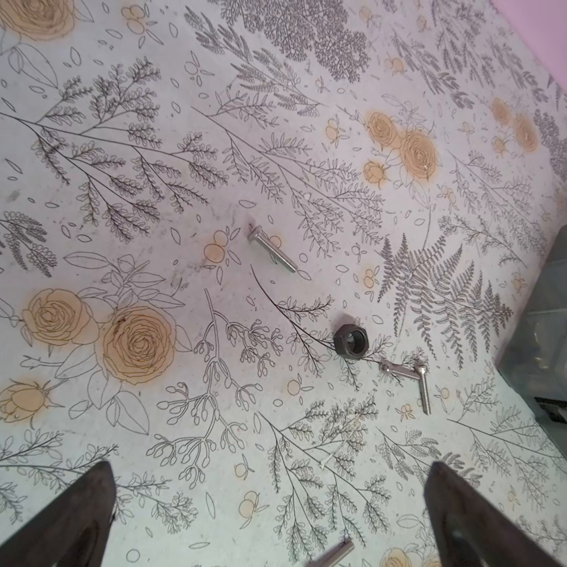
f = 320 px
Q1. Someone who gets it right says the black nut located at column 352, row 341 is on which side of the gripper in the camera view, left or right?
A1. Right.

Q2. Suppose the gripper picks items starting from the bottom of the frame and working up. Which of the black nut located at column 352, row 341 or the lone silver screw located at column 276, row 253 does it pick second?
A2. The lone silver screw.

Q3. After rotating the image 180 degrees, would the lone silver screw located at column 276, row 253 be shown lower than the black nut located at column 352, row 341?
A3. Yes.

